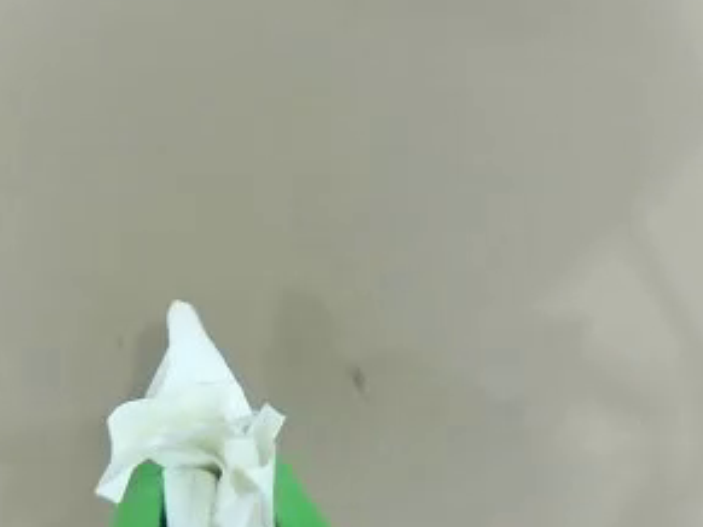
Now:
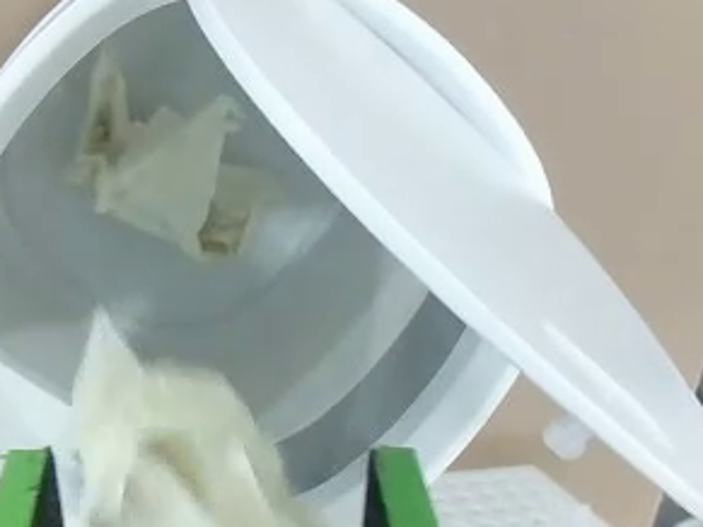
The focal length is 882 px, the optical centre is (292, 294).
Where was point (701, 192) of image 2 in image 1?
out of view
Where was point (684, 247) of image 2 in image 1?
out of view
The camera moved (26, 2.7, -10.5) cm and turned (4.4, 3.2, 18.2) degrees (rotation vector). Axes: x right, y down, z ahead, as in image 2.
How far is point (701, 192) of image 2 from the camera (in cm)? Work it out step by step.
Same point in image 1: out of view, so can't triangulate
Depth ≈ 36.0 cm
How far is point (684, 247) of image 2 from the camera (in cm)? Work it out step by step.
Same point in image 1: out of view, so can't triangulate
Depth ≈ 36.7 cm
